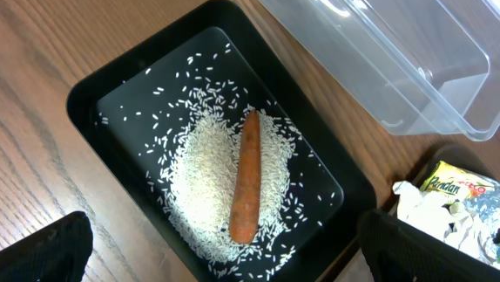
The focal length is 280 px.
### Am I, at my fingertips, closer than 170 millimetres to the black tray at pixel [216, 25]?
No

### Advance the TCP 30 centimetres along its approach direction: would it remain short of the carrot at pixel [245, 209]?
No

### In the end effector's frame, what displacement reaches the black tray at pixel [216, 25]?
Left: 7 millimetres, up: 34 millimetres, forward: 249 millimetres

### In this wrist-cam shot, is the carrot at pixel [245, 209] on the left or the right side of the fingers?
Right

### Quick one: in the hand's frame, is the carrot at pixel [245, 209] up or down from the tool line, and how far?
Down: 113 millimetres

